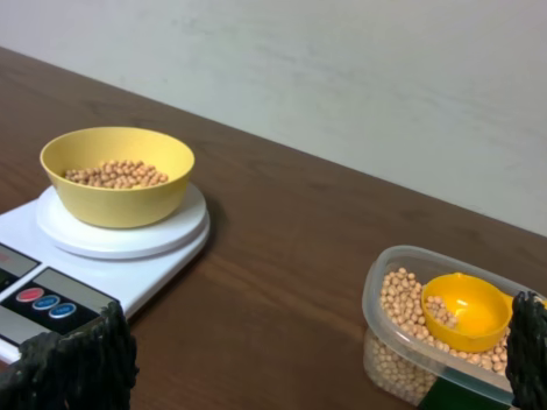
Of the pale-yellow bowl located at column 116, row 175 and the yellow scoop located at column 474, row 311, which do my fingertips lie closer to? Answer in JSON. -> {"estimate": "yellow scoop"}
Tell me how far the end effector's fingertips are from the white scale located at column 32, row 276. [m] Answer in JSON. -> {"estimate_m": 0.273}
